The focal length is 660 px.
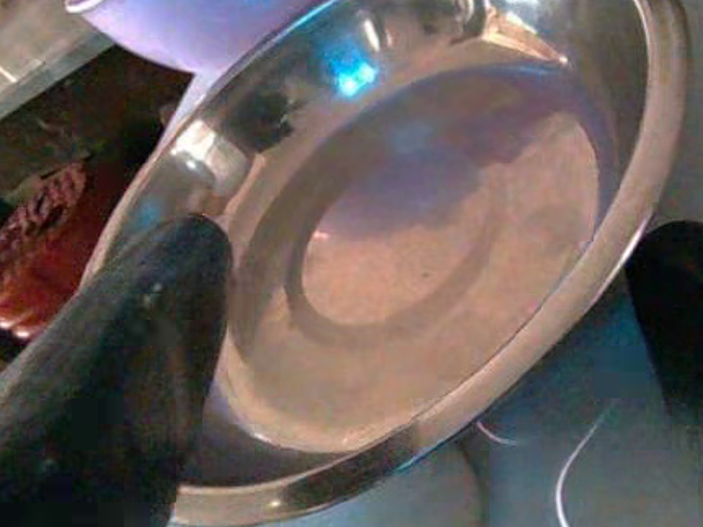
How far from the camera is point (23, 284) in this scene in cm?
100.5

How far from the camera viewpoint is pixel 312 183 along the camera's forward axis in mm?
187

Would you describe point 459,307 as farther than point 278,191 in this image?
No

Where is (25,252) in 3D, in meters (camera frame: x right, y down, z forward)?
(-0.499, -0.019, 1.029)

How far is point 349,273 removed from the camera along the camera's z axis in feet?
0.523

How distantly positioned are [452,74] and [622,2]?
62mm

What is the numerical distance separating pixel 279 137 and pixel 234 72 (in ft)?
0.075

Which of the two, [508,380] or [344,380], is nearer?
[508,380]

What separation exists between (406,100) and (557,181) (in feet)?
0.197

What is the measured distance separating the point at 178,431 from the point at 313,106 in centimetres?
12.8

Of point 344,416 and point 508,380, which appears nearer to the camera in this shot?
point 508,380

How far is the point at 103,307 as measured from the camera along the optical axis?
7.0cm

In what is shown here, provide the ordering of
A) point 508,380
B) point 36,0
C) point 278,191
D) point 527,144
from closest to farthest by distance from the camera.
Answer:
point 508,380 → point 527,144 → point 278,191 → point 36,0

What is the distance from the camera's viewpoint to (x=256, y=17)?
191mm

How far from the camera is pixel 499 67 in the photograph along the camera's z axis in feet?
0.513

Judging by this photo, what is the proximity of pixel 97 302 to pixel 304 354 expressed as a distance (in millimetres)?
84

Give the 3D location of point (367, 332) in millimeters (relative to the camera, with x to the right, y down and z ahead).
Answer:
(4, 14, 143)

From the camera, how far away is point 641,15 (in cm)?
10.0

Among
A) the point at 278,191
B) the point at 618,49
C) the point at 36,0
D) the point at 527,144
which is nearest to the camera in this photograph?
the point at 618,49

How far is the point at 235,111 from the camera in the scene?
191 millimetres

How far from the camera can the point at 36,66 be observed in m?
0.548

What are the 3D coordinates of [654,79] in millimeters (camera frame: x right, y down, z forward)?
(44, -27, 91)

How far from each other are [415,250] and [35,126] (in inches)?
22.49
